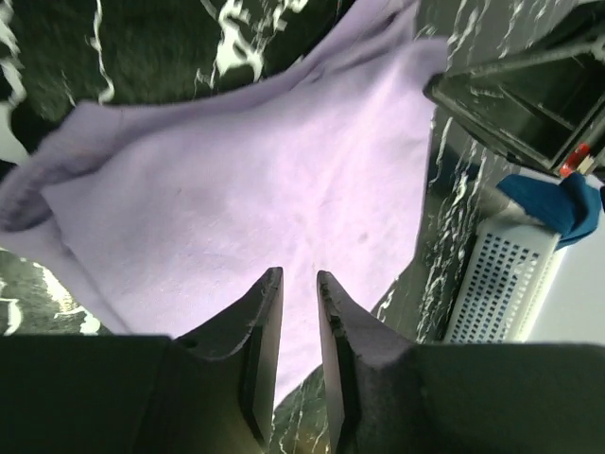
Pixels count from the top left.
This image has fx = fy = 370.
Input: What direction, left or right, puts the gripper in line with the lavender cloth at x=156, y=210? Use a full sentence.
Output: Measured against the claw, the lavender cloth at x=156, y=210 lies left.
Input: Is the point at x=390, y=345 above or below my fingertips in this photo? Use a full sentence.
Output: The point at x=390, y=345 appears below the fingertips in the photo.
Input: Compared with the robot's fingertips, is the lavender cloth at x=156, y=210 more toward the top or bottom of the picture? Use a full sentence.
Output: The lavender cloth at x=156, y=210 is nearer the top of the picture than the robot's fingertips.
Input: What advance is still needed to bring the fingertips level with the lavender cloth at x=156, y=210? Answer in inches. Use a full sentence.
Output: Only counting the approach direction, the lavender cloth at x=156, y=210 is forward of the fingertip plane by 1.0 in.
